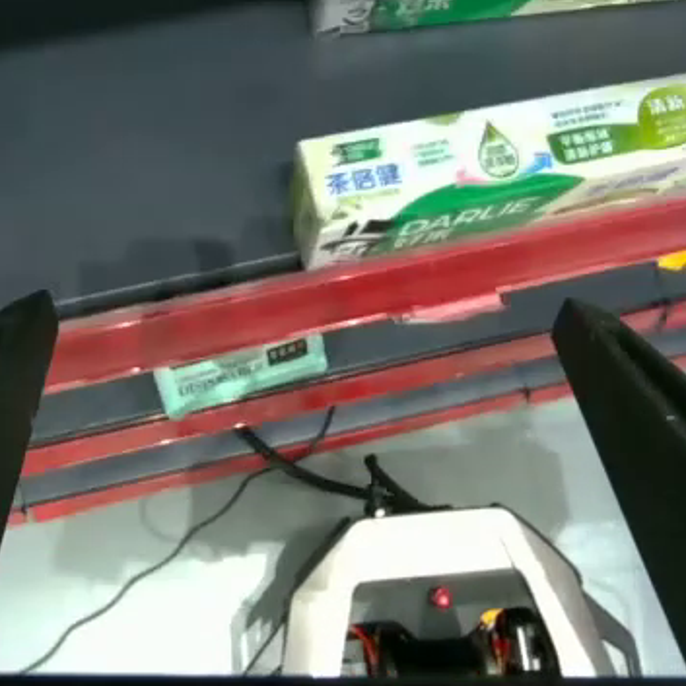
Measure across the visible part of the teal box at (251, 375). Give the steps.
Actual size ≈ 17.5 cm
Edges: (161, 395), (326, 359)
Apparent size = sqrt((326 - 161)^2 + (395 - 359)^2) = 169 px
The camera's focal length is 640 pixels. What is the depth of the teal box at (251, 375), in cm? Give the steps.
Distance = focal length * actual size / apparent size = 640 * 17.5 / 169 = 66.3 cm
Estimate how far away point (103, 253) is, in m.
0.287
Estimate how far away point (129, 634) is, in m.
1.114
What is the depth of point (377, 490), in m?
1.154
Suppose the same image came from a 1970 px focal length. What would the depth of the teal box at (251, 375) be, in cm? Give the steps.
Distance = focal length * actual size / apparent size = 1970 * 17.5 / 169 = 204.0 cm
